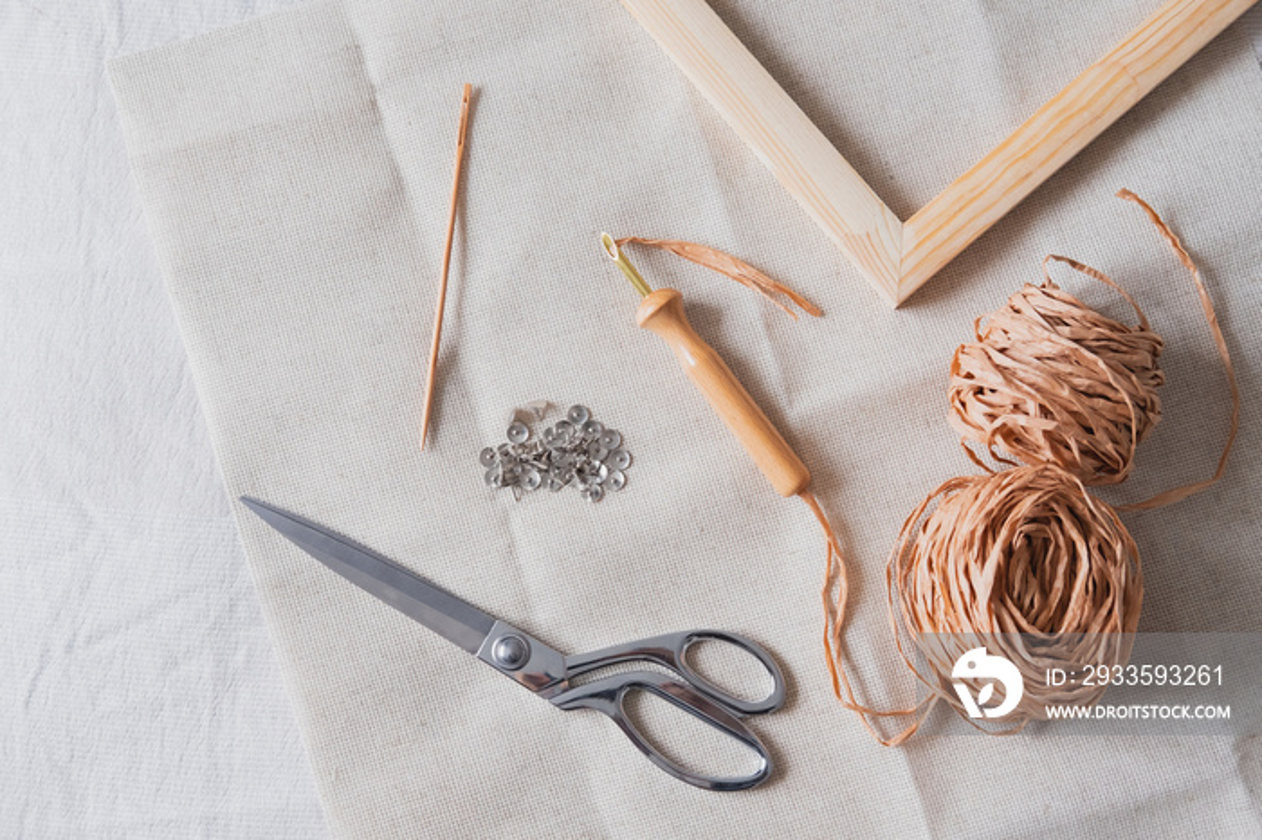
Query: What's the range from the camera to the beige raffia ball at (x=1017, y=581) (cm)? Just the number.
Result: 52
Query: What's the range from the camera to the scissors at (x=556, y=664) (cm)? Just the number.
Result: 58
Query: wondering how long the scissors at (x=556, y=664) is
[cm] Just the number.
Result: 24
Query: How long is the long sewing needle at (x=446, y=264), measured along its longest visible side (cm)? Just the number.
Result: 16
